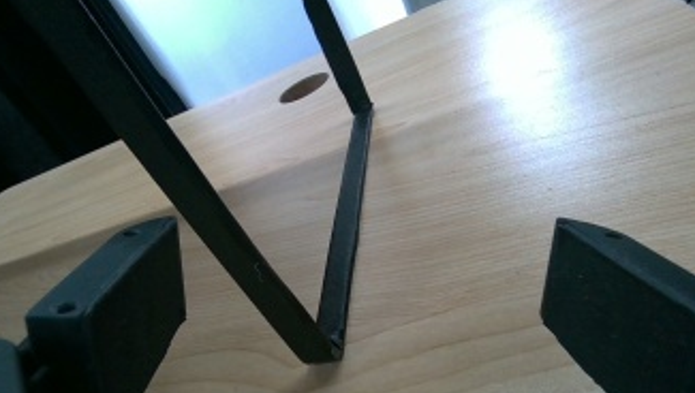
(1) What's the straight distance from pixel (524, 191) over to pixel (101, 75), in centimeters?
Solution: 15.7 centimeters
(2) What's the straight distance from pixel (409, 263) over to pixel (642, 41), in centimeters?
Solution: 17.2 centimeters
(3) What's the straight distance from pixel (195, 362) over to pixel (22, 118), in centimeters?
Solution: 158.6 centimeters
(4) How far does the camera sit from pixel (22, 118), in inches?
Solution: 55.6 inches
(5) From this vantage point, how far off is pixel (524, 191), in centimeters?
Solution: 19.2 centimeters
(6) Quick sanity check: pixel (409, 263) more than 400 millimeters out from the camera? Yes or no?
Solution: No
